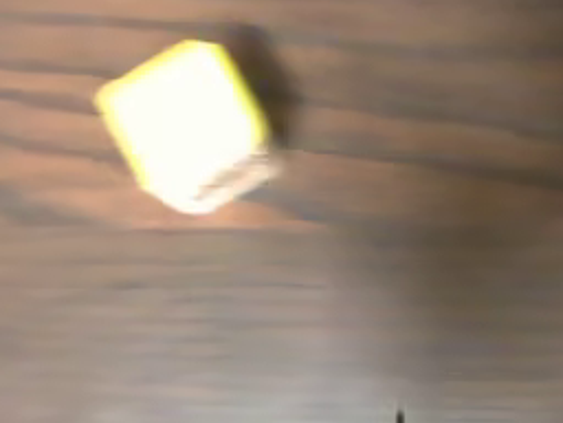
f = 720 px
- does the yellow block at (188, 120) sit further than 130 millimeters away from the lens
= yes
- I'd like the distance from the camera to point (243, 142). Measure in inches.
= 7.1
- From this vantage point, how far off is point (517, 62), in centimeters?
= 20.2
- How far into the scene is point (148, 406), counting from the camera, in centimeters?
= 20.1
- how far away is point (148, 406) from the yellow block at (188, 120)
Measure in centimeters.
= 8.0
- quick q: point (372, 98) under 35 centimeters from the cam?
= yes
